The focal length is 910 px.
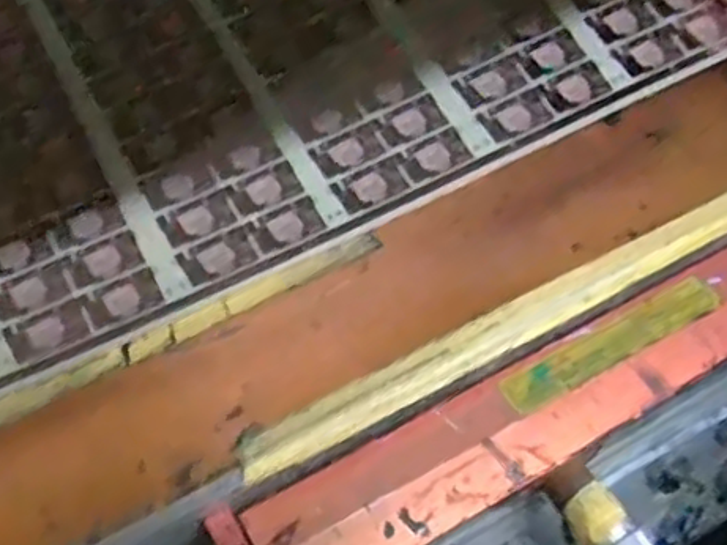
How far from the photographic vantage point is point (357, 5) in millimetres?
505

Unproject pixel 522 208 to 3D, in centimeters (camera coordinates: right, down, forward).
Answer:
(8.0, -3.2, 46.0)

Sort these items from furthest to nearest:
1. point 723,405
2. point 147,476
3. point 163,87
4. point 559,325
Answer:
point 723,405 > point 163,87 > point 559,325 > point 147,476

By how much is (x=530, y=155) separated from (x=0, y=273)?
267mm

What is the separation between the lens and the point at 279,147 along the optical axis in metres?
0.465

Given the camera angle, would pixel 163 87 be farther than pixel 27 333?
Yes

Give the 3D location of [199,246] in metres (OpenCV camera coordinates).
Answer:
(-0.079, -0.013, 0.437)

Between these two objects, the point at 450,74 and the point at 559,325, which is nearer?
the point at 559,325

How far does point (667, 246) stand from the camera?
18.05 inches

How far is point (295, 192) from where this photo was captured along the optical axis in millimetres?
451

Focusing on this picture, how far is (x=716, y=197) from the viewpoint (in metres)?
0.489

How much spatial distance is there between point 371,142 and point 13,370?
20.5 cm

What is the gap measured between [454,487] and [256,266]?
5.41 inches

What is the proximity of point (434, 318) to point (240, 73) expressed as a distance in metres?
0.173

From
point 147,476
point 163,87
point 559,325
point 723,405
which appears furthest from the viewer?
point 723,405

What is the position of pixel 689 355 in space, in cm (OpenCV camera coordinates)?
(15.8, 4.0, 44.4)

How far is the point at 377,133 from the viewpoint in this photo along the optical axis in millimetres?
465

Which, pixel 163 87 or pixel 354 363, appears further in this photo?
pixel 163 87

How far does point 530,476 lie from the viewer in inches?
16.15

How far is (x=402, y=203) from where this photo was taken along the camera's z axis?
0.447 metres

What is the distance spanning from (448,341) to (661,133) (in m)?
0.180

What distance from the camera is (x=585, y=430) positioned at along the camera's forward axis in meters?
0.418
